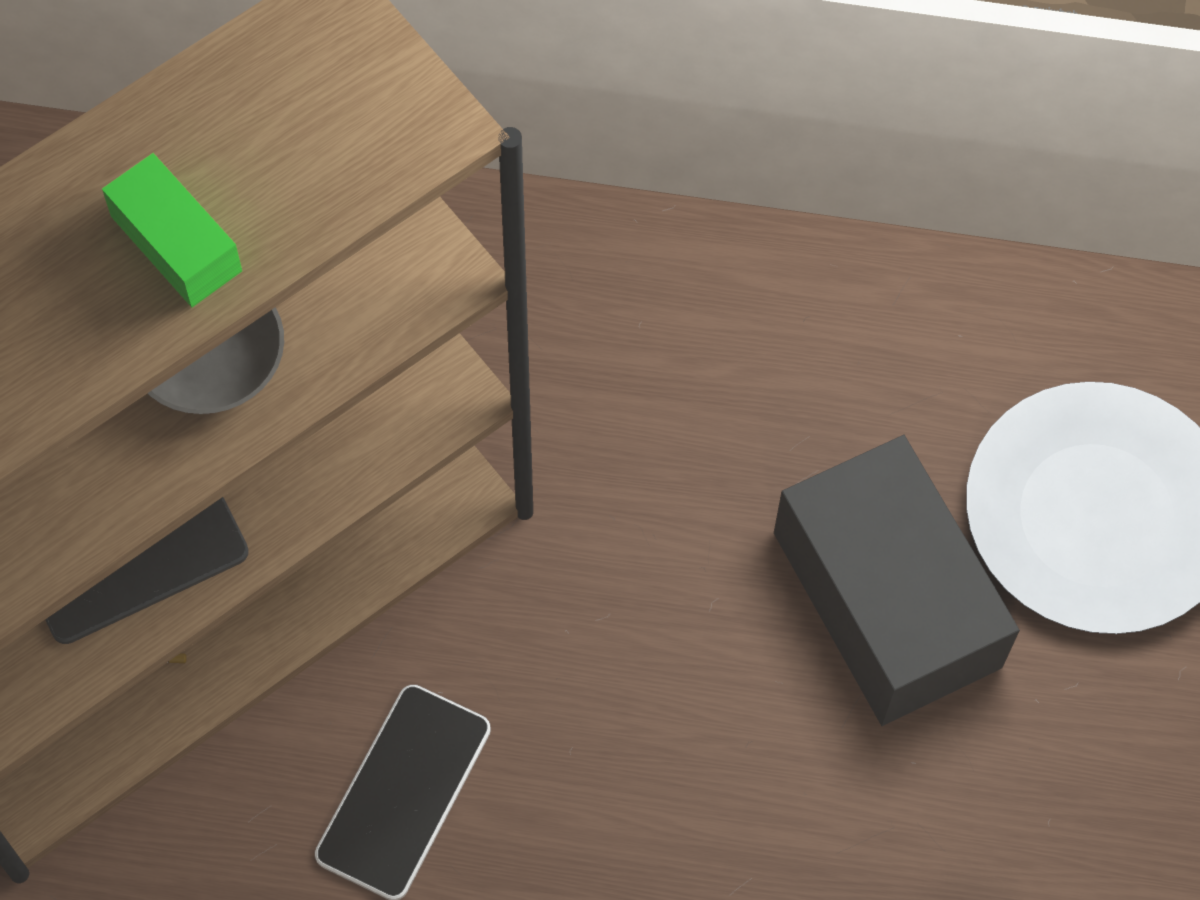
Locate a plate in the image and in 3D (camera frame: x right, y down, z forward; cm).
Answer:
[1091, 506], at (40.0, 4.6, 217.4)

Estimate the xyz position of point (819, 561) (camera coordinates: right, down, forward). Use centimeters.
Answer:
(17.0, 8.6, 206.5)

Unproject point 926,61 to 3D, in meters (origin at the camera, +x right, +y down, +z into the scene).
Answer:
(0.282, -0.336, 2.310)

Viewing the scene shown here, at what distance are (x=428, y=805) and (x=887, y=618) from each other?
38.2cm

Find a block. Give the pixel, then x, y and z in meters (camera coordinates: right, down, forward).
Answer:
(172,230), at (-0.248, -0.127, 1.551)

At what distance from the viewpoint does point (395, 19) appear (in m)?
1.650

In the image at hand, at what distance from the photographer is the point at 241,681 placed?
2096 mm

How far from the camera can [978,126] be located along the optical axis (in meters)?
2.394

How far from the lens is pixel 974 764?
2090mm

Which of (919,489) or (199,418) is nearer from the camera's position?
(199,418)

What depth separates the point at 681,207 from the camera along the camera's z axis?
2.284m

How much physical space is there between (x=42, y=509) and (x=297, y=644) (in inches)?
16.32

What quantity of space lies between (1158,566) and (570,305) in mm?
529

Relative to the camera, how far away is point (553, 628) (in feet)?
6.991

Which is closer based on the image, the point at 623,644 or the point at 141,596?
the point at 141,596

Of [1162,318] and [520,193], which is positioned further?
[1162,318]

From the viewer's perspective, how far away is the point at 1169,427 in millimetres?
2186

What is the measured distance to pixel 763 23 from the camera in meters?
2.294

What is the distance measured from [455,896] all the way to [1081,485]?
0.608 meters
